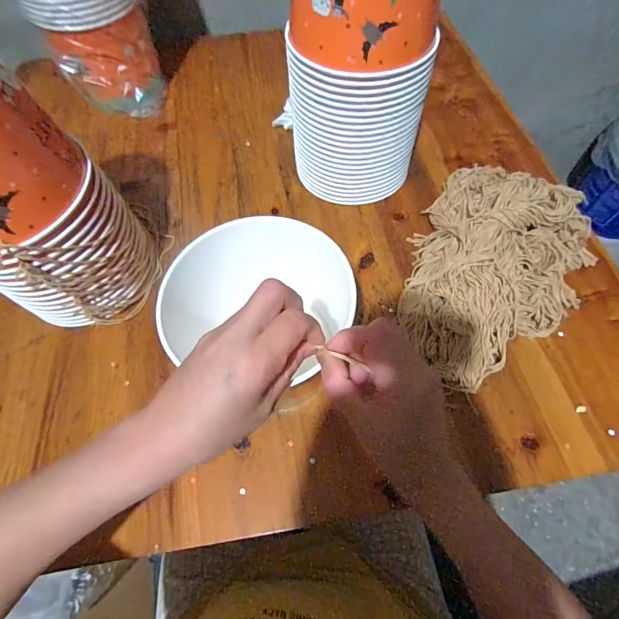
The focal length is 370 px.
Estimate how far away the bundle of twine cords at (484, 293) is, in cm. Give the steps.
Opposite edges: (475, 165), (475, 392)
Physical span: about 26.4 cm
Apparent span = 392 - 165 = 227 px
Distance = focal length * physical span / apparent span = 370 * 26.4 / 227 = 43.0 cm
